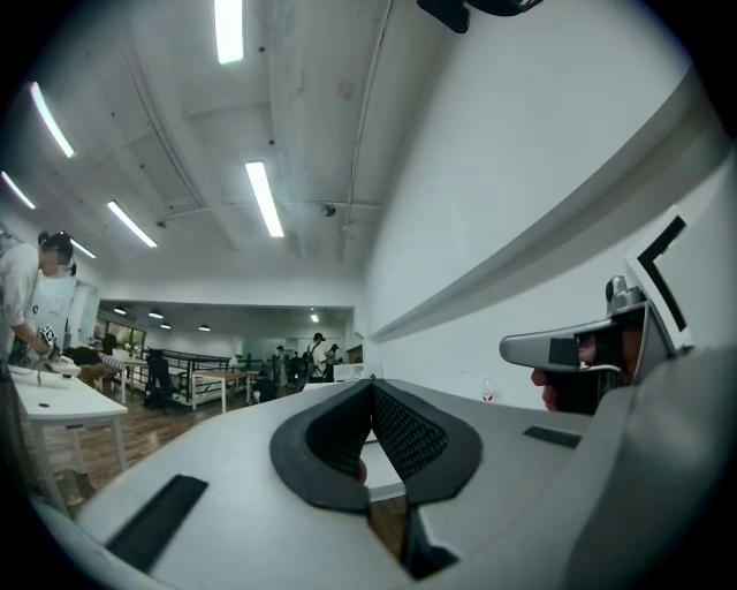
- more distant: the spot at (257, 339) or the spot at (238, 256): The spot at (257, 339)
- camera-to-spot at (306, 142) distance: 4.9 ft
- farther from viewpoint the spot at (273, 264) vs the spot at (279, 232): The spot at (273, 264)
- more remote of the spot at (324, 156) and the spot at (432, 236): The spot at (324, 156)
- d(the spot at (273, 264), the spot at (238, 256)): 2.8 ft
